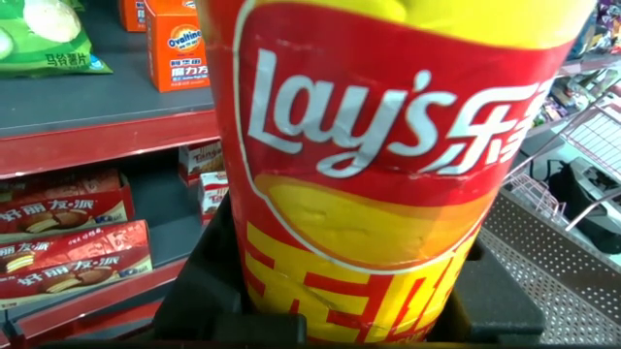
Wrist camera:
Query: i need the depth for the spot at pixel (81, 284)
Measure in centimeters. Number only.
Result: 57.5
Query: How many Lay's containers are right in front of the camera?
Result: There is one Lay's container in front of the camera.
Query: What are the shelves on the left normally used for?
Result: Displaying and storing products
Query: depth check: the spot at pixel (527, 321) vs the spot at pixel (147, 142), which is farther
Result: spot at pixel (147, 142)
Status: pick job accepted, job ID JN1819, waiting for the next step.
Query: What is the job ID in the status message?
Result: The job ID is JN1819.
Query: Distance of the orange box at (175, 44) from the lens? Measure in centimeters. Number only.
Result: 36.4
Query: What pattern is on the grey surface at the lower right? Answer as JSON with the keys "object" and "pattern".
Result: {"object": "grey surface", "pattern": "rows of small holes"}
